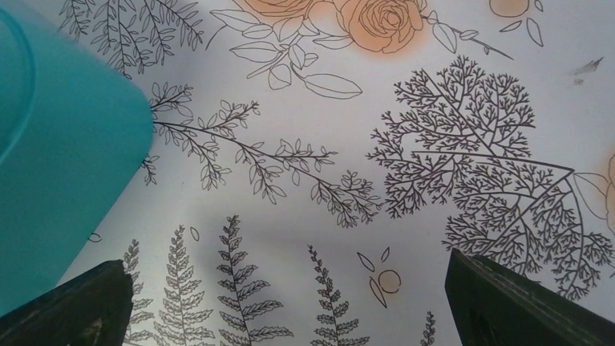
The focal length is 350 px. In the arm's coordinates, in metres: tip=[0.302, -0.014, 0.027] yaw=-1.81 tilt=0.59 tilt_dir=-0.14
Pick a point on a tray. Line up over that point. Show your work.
Tray: at (19, 169)
Where the gripper would land: (300, 266)
Gap right in the picture ≈ -0.061 m
Gap up in the picture ≈ 0.028 m
Picture right, in the arm's axes = (cos(yaw), sin(yaw)) = (cos(-1.81), sin(-1.81)) = (-0.237, -0.972)
Picture up, in the arm's axes = (-sin(yaw), cos(yaw)) = (0.972, -0.237)
Move = gap right × picture right + gap up × picture up = -0.061 × (-0.237, -0.972) + 0.028 × (0.972, -0.237) = (0.042, 0.053) m
Goal = tip + move = (0.302, -0.014) + (0.042, 0.053) = (0.344, 0.039) m
Length of the move = √(0.042² + 0.053²) = 0.068 m
Already lined up (within 0.02 m)? 0.068 ≥ 0.02, so no
